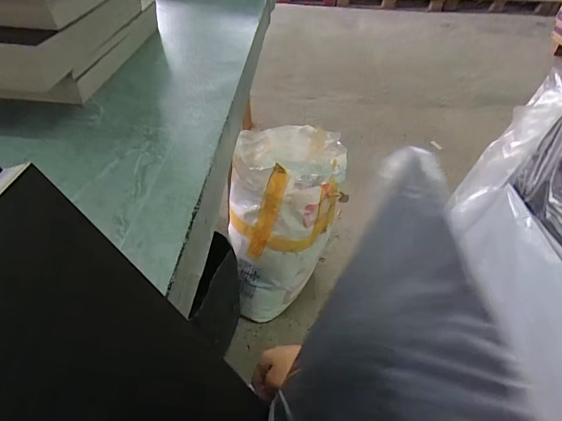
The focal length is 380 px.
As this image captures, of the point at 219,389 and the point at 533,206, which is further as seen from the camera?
the point at 219,389

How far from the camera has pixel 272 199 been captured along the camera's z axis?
1007 millimetres

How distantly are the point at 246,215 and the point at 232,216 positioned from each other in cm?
8.0

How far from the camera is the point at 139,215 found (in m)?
0.429

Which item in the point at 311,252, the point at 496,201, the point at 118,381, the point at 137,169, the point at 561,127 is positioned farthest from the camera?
the point at 311,252

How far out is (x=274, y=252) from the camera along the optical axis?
110.5cm

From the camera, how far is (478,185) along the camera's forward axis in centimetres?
22.2

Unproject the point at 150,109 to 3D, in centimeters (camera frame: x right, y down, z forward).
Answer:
(-21.0, -16.2, 60.3)

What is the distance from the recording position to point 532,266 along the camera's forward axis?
18.0 centimetres

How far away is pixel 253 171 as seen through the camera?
40.72 inches

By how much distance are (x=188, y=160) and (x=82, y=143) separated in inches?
6.24

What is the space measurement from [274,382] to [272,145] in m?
0.898

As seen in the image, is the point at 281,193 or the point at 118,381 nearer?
the point at 118,381

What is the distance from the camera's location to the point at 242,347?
1.199m

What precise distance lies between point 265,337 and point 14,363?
962mm

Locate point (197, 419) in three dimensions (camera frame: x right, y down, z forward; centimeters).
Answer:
(-8.0, 20.0, 35.9)

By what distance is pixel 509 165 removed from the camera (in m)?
0.207

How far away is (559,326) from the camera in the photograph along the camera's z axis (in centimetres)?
16.2

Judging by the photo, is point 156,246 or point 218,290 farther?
point 218,290

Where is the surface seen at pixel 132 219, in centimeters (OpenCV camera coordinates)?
(-16.8, 1.0, 42.4)

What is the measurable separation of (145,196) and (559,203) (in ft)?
1.331

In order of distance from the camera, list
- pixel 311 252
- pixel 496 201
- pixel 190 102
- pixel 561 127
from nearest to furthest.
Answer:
pixel 561 127 → pixel 496 201 → pixel 190 102 → pixel 311 252

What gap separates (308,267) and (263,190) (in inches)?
12.39
